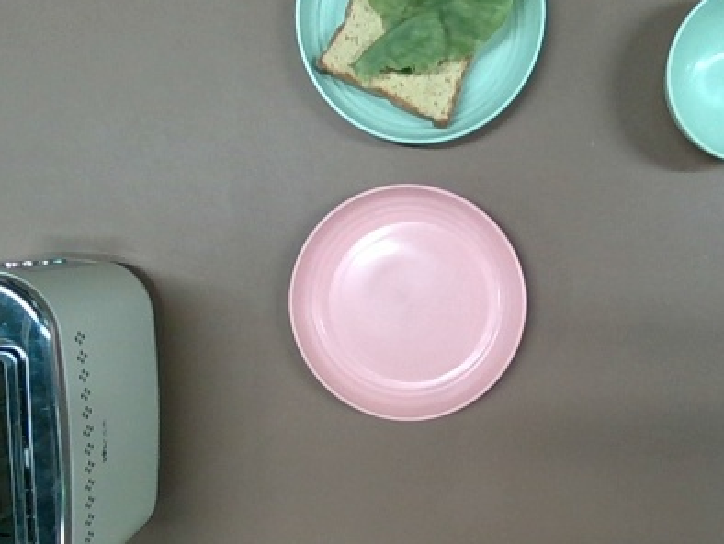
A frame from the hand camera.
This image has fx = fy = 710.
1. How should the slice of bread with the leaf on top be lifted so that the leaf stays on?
Keep it level and grip gently.
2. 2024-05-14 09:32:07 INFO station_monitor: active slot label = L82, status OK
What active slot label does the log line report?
L82
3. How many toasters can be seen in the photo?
There is one toaster.
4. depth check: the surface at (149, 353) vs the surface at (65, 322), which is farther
the surface at (149, 353)
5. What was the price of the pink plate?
Can't tell from the photo.
